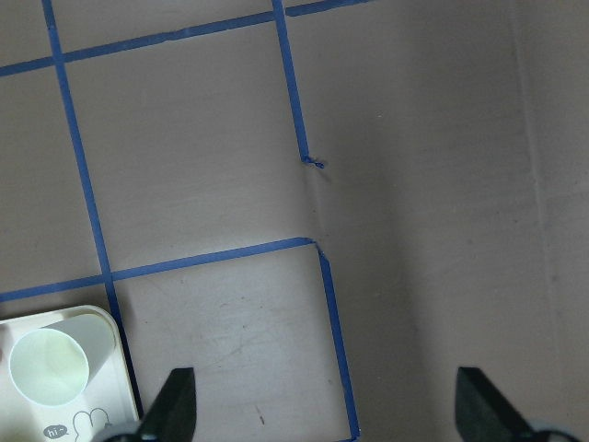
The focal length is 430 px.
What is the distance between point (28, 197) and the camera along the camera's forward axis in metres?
0.46

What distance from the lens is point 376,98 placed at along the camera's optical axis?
0.45m

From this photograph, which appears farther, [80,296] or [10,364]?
[80,296]

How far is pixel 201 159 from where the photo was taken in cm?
45.6

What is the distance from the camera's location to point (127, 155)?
0.46 meters

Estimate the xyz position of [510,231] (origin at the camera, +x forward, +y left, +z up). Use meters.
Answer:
(0.464, -0.231, -0.012)

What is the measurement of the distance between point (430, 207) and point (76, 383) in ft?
1.35

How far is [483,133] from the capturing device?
0.45 meters

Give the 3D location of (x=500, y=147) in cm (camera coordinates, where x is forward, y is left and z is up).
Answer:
(45.6, -21.6, 7.8)

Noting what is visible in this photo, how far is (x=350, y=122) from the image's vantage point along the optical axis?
45.2 centimetres

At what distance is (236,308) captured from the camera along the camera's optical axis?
1.545ft

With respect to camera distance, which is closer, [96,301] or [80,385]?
[80,385]

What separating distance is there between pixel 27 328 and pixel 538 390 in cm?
58.2

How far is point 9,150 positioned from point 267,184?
0.28 metres

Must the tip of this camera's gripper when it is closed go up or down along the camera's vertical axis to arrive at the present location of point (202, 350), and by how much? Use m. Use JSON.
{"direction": "down", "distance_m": 0.087}

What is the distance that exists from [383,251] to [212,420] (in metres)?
0.27

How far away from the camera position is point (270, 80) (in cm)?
44.9

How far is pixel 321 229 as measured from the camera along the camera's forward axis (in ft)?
1.52

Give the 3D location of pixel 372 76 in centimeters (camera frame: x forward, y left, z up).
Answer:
(44.8, -7.8, 15.1)

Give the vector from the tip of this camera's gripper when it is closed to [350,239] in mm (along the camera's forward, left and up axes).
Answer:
(303, -45, 37)

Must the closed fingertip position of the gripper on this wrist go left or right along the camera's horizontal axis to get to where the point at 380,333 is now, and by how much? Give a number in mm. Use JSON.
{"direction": "right", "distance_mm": 80}

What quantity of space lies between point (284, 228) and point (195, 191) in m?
0.10

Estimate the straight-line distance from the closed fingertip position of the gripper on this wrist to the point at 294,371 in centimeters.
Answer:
33.6

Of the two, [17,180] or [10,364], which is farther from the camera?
[17,180]

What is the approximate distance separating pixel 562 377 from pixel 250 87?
1.552ft
